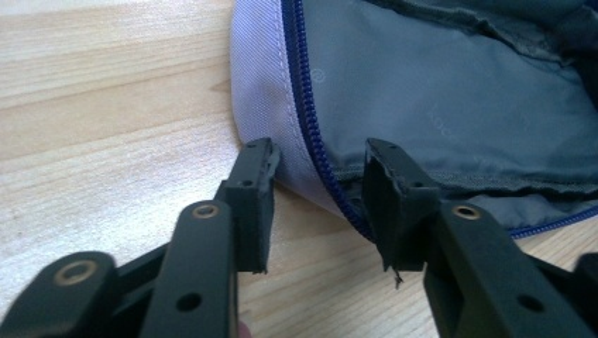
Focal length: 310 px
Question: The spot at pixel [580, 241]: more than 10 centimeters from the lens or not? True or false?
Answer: True.

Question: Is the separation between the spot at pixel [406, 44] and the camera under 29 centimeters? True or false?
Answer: True.

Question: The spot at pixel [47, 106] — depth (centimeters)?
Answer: Its depth is about 10.0 centimeters.

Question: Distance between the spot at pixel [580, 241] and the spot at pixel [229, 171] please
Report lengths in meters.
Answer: About 0.174 meters apart.

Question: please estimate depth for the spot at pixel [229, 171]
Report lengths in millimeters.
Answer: The depth is 111 millimeters.

